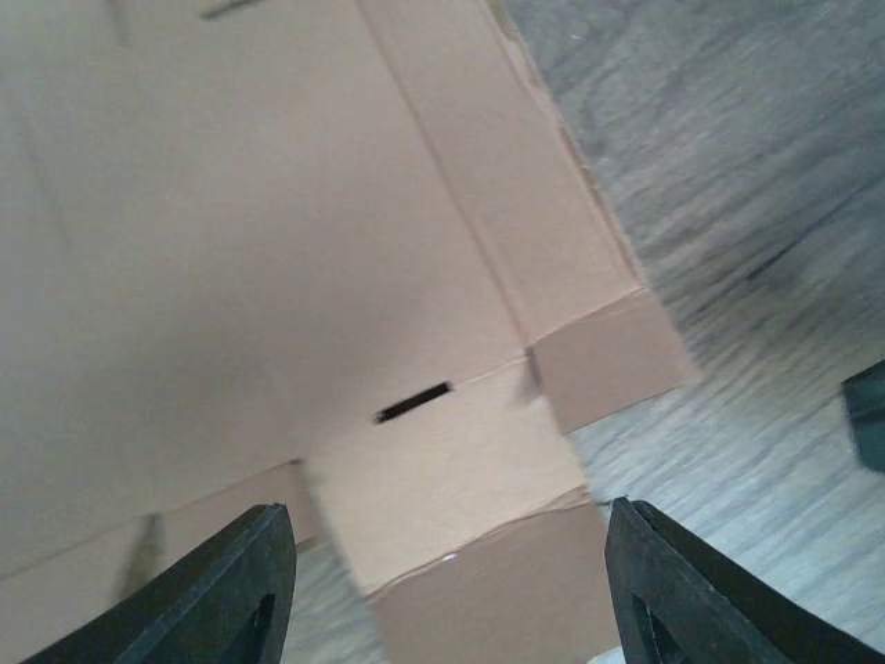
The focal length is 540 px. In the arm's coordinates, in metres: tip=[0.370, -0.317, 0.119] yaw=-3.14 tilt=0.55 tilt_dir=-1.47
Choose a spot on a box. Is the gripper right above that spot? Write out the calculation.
Box: at (309, 220)
Spot straight below the gripper: (468, 463)
Offset right in the picture: about -0.061 m
Offset up in the picture: about 0.093 m
Picture right, in the arm's axes = (cos(yaw), sin(yaw)) = (cos(-3.14), sin(-3.14)) = (-1.000, -0.002)
Picture up, in the arm's axes = (-sin(yaw), cos(yaw)) = (0.002, -1.000)
Move = offset right * picture right + offset up * picture up = -0.061 * (-1.000, -0.002) + 0.093 * (0.002, -1.000) = (0.061, -0.093) m
Target = tip + move = (0.370, -0.317) + (0.061, -0.093) = (0.431, -0.410) m
Length of the move = sqrt(0.061^2 + (-0.093)^2) = 0.111 m
Lined up (within 0.02 m)? 0.111 >= 0.02, so no
